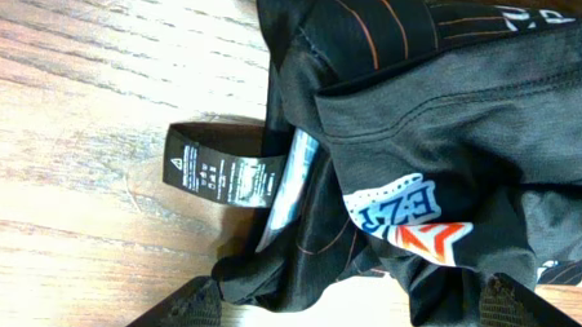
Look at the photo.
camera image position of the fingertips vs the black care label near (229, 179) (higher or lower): lower
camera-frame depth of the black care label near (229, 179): 6.6 in
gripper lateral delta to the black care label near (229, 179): 1.9 in left
